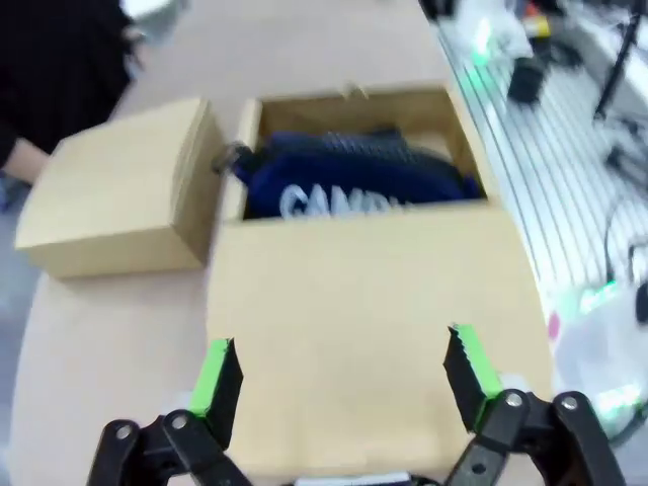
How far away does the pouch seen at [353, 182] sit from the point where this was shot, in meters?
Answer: Approximately 0.318 meters.
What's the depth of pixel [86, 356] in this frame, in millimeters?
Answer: Approximately 351 millimeters.
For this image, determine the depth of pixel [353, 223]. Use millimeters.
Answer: Approximately 294 millimeters.
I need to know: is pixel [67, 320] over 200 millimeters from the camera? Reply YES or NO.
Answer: YES.
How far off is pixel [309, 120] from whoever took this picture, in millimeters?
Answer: Approximately 440 millimeters.
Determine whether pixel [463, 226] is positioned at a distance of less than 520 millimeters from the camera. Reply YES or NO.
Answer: YES.
